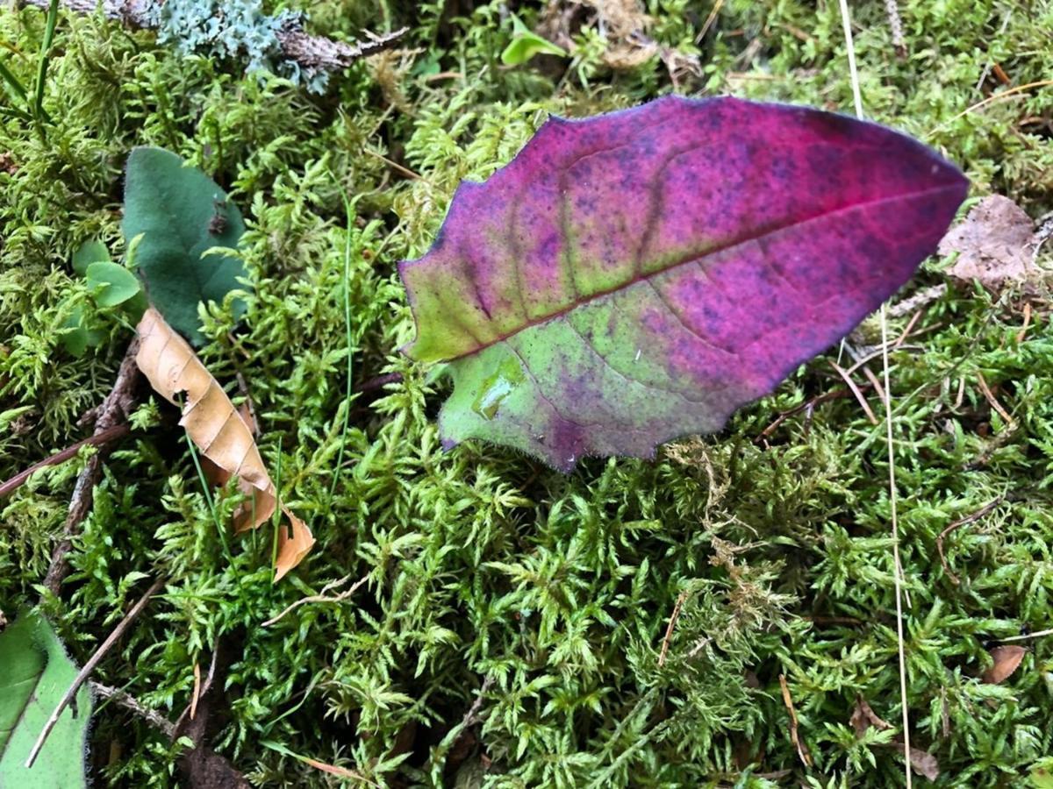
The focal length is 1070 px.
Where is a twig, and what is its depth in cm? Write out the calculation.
Location: (93, 465)
Opposite edges: (48, 589), (137, 337)
Size in the image = √((137 - 48)² + (589 - 337)²) = 267 px
Real size ≈ 4.1 cm
Distance from the camera = focal length × real size / size in the image = 1070 × 4.1 / 267 = 16.4 cm
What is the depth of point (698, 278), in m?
0.134
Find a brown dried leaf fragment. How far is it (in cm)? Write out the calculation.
Location: (216, 431)
Opposite edges: (144, 314), (300, 559)
Size in the image = √((300 - 144)² + (559 - 314)²) = 290 px
Real size ≈ 4.5 cm
Distance from the camera = focal length × real size / size in the image = 1070 × 4.5 / 290 = 16.6 cm
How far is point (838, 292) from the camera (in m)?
0.125
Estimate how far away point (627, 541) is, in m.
0.161
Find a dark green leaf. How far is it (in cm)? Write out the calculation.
Location: (180, 236)
Opposite edges: (154, 149), (204, 338)
Size in the image = √((204 - 154)² + (338 - 149)²) = 196 px
Real size ≈ 3.2 cm
Distance from the camera = focal length × real size / size in the image = 1070 × 3.2 / 196 = 17.5 cm
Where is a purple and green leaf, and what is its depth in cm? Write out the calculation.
Location: (664, 269)
Opposite edges: (416, 358), (951, 164)
Size in the image = √((951 - 416)² + (358 - 164)²) = 569 px
Real size ≈ 7.2 cm
Distance from the camera = focal length × real size / size in the image = 1070 × 7.2 / 569 = 13.5 cm
